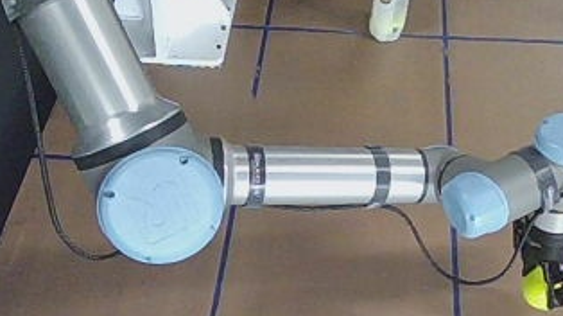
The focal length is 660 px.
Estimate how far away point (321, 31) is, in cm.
148.0
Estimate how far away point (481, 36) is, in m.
1.470
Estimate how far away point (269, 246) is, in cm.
116.0
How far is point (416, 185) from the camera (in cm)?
86.5
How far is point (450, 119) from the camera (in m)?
1.334
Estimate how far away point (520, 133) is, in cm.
131.1
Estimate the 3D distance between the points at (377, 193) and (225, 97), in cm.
60.8
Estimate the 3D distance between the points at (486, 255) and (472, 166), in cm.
37.9
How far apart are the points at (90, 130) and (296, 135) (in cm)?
70.5
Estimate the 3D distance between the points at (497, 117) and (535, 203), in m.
0.585
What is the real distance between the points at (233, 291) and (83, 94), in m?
0.570
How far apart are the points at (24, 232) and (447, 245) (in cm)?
74.7
